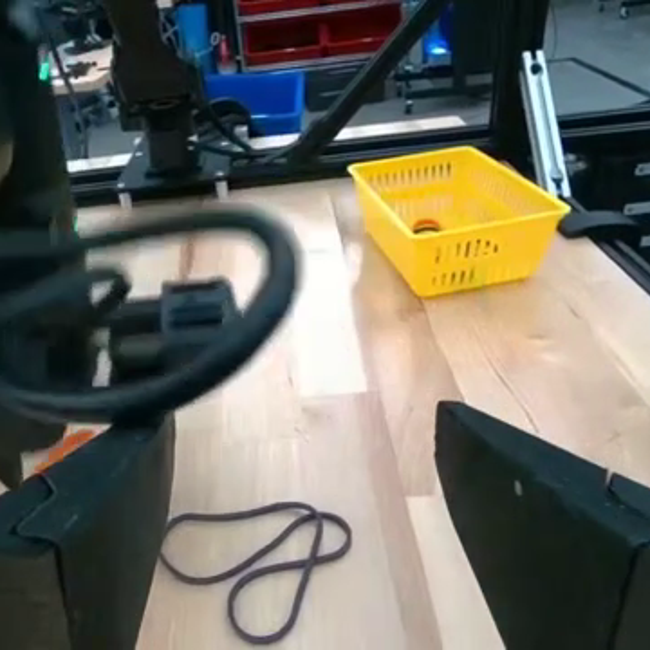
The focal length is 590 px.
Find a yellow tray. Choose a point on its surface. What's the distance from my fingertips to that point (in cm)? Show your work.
Where the fingertips would meet: pixel (309, 432), depth ≈ 11.0 cm
Yellow tray: pixel (445, 208), depth ≈ 52.4 cm
Forward = object depth - fingertip depth = 52.4 - 11.0 = 41.4 cm
Right of the fingertips ≈ 16.0 cm
Down from the fingertips ≈ -12.8 cm
Total distance = √(forward² + right² + down²) = √(41.4² + 16.0² + (-12.8)²) = 46.2 cm
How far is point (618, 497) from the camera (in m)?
0.068
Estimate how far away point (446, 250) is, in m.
0.397
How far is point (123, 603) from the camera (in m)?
0.079
